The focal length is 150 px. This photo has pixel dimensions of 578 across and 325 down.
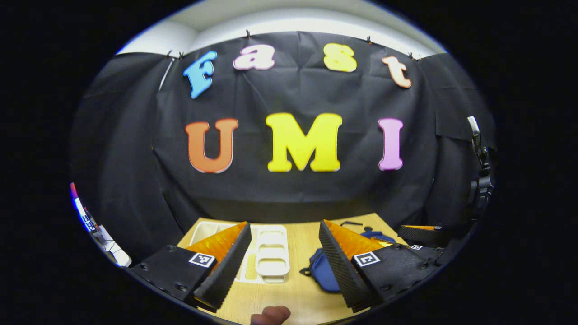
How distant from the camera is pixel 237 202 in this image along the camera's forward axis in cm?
71.5

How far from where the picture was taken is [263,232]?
0.46m

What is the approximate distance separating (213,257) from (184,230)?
1.10 meters

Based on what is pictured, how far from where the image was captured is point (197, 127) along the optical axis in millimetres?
623

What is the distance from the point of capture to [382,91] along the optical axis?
1.857 feet

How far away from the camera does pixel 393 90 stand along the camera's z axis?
546 mm

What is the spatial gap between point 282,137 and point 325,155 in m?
0.22

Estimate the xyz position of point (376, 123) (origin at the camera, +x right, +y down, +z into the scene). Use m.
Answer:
(0.461, -0.239, 0.611)

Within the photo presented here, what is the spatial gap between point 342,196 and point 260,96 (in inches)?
27.76

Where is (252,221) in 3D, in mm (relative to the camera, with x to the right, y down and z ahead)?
(-196, 372, 749)

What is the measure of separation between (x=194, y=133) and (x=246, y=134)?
295mm

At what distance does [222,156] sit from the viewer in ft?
2.18

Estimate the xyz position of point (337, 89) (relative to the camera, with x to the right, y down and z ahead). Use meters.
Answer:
(0.241, -0.406, 0.571)

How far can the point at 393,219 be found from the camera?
672 millimetres

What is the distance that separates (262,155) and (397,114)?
77.0 cm

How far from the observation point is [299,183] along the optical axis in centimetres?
70.3

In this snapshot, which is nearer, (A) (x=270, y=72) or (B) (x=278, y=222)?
(A) (x=270, y=72)

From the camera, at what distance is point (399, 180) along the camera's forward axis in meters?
0.63

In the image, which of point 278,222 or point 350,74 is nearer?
point 350,74

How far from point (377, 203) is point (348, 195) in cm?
20.7
